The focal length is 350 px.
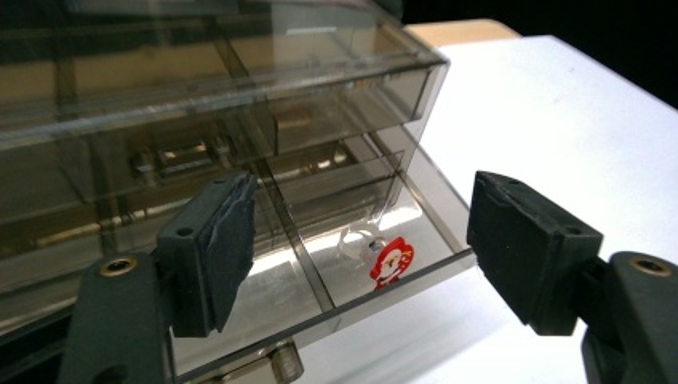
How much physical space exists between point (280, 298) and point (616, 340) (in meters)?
0.145

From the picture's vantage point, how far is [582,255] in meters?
0.071

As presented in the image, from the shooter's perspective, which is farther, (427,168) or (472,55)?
(472,55)

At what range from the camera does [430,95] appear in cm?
16.5

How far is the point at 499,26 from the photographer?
1.665ft

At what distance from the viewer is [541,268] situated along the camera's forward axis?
0.074m

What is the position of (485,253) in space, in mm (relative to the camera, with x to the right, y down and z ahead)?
(40, 17, 96)

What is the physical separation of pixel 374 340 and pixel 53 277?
0.161 metres

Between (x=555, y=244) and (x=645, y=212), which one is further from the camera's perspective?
(x=645, y=212)

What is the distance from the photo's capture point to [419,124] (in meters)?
0.177

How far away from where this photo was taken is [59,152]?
0.102m

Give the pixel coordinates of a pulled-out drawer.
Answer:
[360,272]

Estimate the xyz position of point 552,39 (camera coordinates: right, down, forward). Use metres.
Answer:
(0.282, -0.202, 0.455)

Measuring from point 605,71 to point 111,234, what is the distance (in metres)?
0.528

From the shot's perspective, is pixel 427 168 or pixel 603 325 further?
pixel 427 168

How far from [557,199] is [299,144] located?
211 mm

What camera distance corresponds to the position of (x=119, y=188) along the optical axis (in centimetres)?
11.9

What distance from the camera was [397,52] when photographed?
6.22 inches
